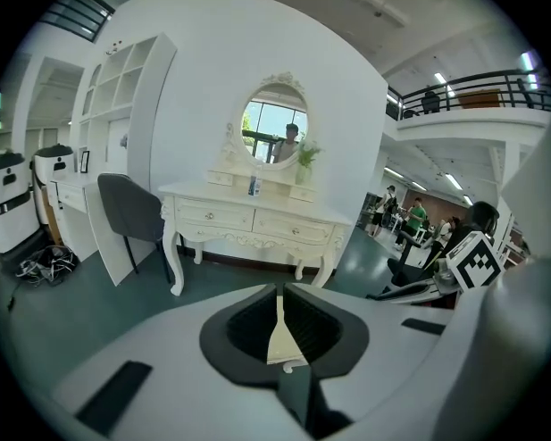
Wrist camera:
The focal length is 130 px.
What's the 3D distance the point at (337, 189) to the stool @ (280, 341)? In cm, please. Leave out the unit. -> 103.3
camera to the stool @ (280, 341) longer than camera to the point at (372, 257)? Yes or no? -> no
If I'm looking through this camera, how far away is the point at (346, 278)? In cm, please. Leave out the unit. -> 133.8
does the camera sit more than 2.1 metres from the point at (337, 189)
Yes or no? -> no
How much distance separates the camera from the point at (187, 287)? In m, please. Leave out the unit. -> 0.860
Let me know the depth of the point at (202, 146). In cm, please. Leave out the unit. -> 84.2
